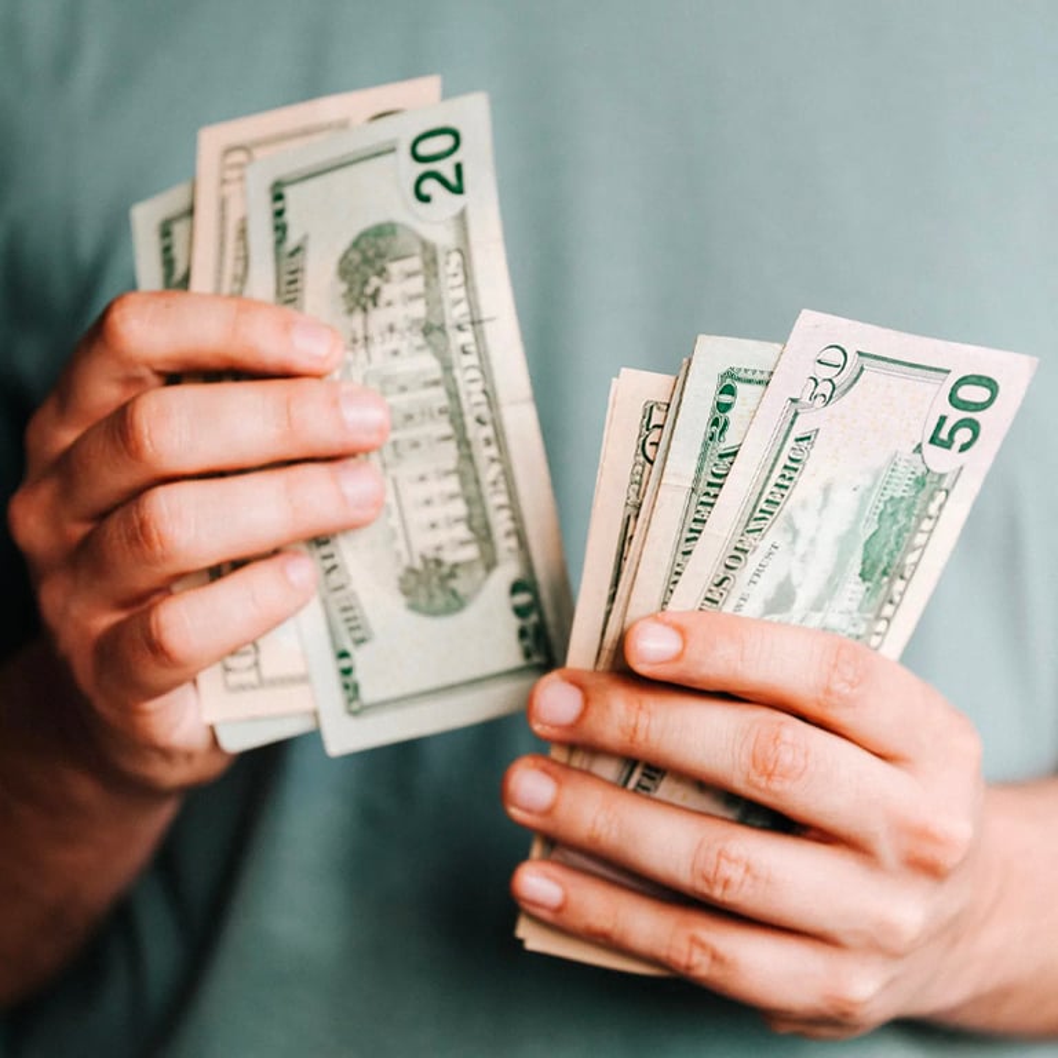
At its longest, the stack of bills at (x=447, y=386) measures roughly 15.0 centimeters.
Relative to the camera, the stack of bills at (x=447, y=386) sits at a depth of 38.3 centimeters.
